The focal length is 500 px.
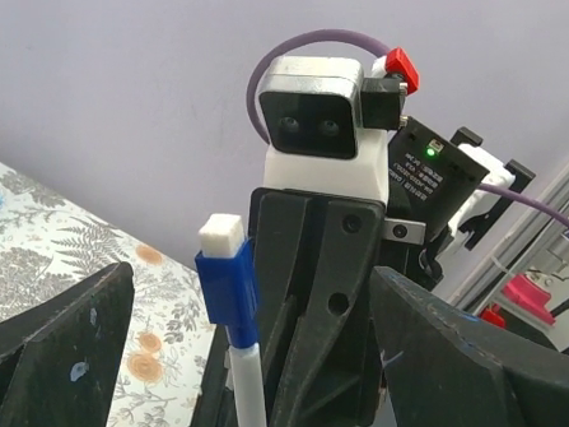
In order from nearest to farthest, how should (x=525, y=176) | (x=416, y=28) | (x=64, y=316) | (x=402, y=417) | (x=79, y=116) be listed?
(x=64, y=316) → (x=402, y=417) → (x=525, y=176) → (x=416, y=28) → (x=79, y=116)

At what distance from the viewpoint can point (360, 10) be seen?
25.56 inches

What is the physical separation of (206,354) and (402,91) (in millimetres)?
465

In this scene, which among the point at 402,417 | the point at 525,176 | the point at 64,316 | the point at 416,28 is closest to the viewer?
the point at 64,316

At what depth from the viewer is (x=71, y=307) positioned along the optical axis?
0.338 feet

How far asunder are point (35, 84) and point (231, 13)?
0.297 meters

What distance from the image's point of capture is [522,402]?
0.067 metres

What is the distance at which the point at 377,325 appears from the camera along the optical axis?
5.61 inches

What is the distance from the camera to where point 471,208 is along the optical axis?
0.500 metres

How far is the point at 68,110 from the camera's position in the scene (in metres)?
0.698

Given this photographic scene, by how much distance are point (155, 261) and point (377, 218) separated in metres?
0.540

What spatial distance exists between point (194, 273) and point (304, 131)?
54.0 cm

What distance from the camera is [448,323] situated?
0.098 metres

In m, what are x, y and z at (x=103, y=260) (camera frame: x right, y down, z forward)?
(-0.231, 0.060, 0.625)

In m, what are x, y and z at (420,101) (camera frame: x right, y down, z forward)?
(0.184, -0.152, 0.688)

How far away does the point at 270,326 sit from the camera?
0.196 m

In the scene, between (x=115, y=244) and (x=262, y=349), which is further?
(x=115, y=244)

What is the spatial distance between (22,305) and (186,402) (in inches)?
7.61

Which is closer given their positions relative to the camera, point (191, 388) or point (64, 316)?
point (64, 316)

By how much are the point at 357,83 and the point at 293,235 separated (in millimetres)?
67

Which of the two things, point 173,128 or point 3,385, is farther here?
point 173,128

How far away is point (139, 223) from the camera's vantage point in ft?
2.471

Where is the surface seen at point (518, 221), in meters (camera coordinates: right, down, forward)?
(0.335, 0.011, 0.734)
